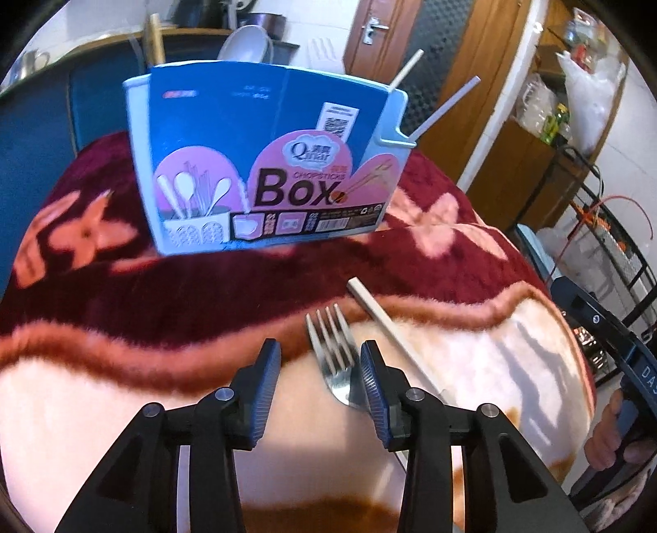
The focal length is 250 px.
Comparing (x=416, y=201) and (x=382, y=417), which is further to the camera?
(x=416, y=201)

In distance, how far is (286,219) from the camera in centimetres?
16.1

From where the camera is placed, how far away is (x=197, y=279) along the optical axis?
0.14 metres

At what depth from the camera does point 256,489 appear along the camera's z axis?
80 mm

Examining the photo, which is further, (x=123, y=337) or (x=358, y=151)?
(x=358, y=151)

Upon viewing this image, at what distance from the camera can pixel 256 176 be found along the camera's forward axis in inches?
4.96

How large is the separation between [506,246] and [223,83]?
0.34 metres

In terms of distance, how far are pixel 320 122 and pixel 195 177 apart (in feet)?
0.23

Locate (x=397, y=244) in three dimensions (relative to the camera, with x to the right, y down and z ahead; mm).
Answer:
(62, -30, 203)

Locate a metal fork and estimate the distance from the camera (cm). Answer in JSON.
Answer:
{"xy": [335, 357], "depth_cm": 12.6}

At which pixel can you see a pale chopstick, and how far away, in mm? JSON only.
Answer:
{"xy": [390, 328], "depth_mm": 142}

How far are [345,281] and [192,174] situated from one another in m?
0.11

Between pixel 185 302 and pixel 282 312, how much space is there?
5.7cm

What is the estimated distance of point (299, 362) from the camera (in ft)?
0.41

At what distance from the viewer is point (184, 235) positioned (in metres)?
0.14

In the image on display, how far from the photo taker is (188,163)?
0.11 metres

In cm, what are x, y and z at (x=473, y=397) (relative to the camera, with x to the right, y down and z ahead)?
(9.5, 7.4, 12.7)

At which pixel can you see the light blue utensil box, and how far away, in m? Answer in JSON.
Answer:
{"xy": [267, 164], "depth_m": 0.122}

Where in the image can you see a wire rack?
(608,230)

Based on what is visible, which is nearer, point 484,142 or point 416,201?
point 416,201

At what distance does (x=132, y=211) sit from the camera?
168 mm
